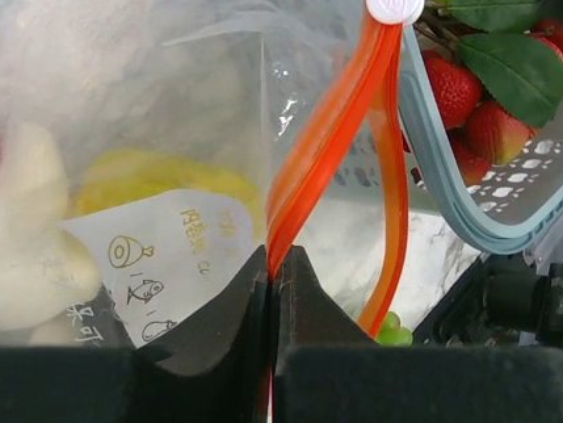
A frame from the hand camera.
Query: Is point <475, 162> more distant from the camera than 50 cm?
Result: no
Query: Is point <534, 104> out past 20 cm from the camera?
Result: yes
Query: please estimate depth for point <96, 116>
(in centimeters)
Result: Roughly 30.8 cm.
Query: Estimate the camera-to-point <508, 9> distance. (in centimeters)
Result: Point <508, 9> sits about 27.4 cm away.
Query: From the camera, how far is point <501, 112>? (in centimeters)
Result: 27.6 cm.
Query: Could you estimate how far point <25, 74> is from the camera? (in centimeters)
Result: Point <25, 74> sits about 28.6 cm away.
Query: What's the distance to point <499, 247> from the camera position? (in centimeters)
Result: Estimated at 27.6 cm.
